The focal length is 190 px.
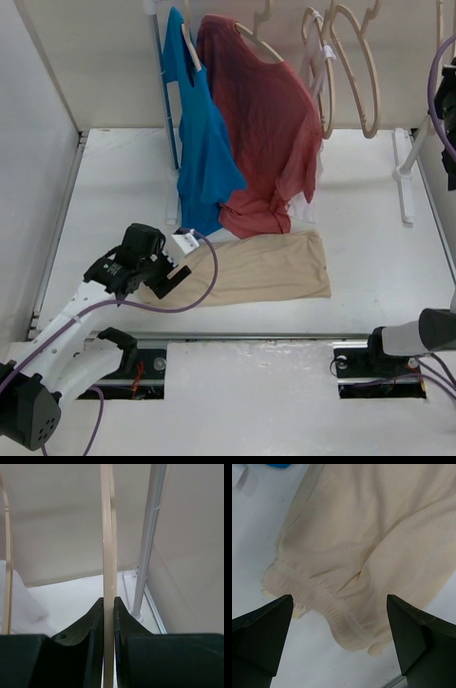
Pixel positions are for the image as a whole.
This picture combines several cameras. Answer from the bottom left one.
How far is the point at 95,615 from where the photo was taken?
0.102 metres

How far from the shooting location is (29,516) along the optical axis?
48.7 centimetres

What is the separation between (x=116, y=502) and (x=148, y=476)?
10.6cm

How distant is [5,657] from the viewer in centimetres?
3.2

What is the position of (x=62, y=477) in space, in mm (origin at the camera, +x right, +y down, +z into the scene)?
(-113, -228, 428)

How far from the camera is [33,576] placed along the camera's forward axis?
67.3cm

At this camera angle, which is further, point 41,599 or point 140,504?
point 41,599

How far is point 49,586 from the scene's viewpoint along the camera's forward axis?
0.704 metres

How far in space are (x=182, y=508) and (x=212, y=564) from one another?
167 mm

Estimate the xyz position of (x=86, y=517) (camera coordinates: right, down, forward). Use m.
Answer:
(-0.074, -0.168, 0.533)

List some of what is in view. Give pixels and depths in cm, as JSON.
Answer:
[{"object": "pole", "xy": [151, 533], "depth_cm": 31.2}]

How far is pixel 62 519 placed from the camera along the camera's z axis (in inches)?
20.45

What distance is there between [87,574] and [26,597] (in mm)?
283

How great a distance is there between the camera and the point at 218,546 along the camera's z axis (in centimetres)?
37.2

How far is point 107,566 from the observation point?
0.119m

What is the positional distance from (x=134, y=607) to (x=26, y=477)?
43.6cm

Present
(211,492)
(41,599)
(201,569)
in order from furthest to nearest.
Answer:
(41,599), (201,569), (211,492)

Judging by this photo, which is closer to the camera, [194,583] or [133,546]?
[194,583]
